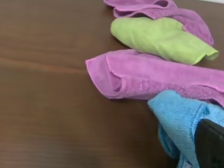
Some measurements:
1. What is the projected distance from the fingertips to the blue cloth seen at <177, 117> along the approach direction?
Estimated 0.100 meters.
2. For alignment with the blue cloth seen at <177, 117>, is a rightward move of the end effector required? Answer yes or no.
Yes.
